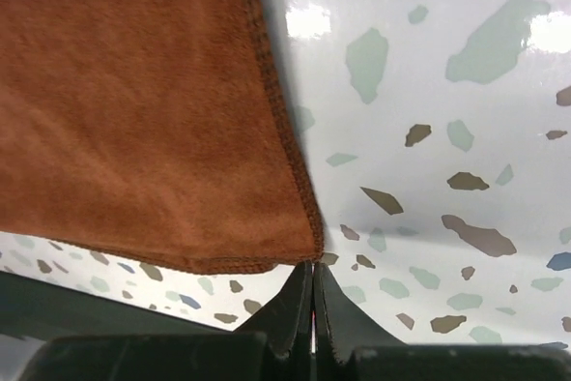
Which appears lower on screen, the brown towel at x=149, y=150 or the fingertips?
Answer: In the photo, the fingertips appear lower than the brown towel at x=149, y=150.
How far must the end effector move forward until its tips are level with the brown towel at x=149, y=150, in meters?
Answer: About 0.043m.
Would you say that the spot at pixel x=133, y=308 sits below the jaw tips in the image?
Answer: Yes.
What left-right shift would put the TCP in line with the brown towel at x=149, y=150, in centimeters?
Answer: That's 6.9cm to the left.
